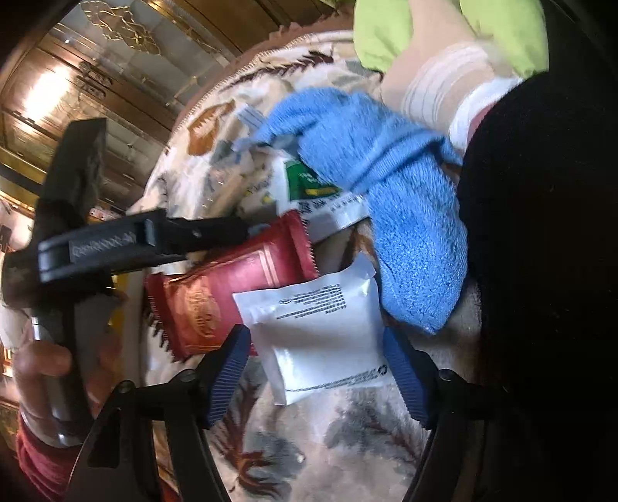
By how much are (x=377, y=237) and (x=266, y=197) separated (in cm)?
8.3

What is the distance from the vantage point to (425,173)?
0.094 metres

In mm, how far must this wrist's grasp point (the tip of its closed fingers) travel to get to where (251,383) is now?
74

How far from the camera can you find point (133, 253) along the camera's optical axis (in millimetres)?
83

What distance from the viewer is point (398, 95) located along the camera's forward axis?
0.143 metres

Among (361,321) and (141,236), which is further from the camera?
(361,321)

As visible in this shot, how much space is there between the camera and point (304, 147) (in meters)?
0.120

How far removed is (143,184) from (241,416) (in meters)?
2.108

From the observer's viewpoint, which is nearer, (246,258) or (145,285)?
(246,258)

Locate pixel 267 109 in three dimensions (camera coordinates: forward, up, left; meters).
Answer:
(0.226, 0.178, 0.054)

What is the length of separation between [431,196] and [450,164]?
34 mm

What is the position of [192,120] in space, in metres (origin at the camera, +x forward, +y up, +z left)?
(0.341, 0.272, 0.230)

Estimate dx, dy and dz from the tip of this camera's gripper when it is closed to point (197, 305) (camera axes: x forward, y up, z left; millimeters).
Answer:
(22, 8, 84)

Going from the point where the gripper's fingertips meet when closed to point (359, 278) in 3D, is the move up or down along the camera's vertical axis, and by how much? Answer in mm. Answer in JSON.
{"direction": "up", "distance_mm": 30}

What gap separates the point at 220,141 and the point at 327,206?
0.180 metres

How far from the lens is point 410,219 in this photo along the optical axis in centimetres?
10.4

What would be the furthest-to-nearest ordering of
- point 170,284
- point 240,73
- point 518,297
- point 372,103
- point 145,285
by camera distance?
point 240,73, point 145,285, point 170,284, point 372,103, point 518,297

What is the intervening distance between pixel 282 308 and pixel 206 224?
0.205ft

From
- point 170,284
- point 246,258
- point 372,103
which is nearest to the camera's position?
point 372,103

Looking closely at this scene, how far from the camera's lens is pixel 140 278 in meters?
0.260

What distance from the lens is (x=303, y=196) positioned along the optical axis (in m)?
0.145

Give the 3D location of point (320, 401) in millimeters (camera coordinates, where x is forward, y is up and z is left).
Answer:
(128, -83, -3)

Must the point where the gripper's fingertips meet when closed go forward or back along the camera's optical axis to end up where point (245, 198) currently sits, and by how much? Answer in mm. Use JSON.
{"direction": "forward", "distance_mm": 41}

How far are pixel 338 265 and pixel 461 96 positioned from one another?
13.5 centimetres

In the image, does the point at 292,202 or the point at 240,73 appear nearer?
the point at 292,202

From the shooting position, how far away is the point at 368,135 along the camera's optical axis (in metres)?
0.094

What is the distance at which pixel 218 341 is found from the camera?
0.147 m
